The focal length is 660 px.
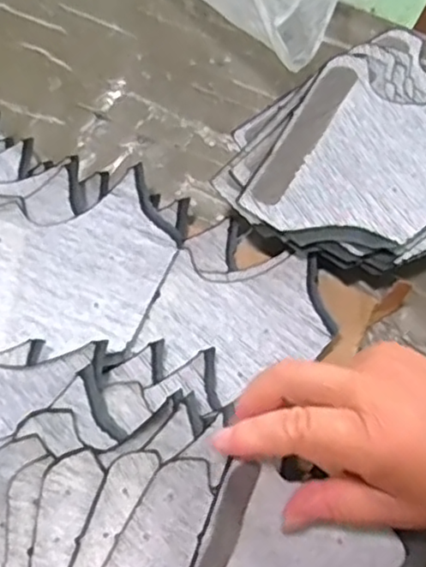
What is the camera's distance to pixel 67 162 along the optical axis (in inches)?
14.67

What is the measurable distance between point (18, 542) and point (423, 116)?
0.980 feet

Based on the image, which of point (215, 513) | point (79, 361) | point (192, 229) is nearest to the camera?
point (215, 513)

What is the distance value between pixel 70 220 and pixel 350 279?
0.163m

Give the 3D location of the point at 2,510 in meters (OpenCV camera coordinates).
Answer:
(-0.099, 0.106, 0.327)

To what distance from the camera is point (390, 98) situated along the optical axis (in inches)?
14.02

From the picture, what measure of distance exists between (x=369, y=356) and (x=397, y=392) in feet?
0.092

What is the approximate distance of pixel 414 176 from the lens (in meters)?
0.347

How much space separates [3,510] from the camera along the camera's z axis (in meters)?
0.327

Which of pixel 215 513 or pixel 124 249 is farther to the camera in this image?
pixel 124 249

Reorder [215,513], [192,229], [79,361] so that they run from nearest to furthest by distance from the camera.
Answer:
1. [215,513]
2. [79,361]
3. [192,229]

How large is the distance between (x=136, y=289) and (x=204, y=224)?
0.189ft

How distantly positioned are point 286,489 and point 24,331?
6.26 inches

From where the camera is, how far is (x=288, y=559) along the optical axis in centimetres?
32.5

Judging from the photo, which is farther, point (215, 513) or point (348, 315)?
point (348, 315)

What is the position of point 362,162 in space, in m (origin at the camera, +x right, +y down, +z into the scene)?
(0.081, -0.066, 0.350)

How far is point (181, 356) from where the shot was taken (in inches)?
14.30

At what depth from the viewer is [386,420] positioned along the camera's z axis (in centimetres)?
28.2

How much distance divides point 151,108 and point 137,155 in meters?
0.033

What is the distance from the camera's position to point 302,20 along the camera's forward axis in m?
0.363

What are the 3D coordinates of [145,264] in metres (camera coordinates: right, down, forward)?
(-0.038, -0.011, 0.369)

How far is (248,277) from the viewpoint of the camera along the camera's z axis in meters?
0.371
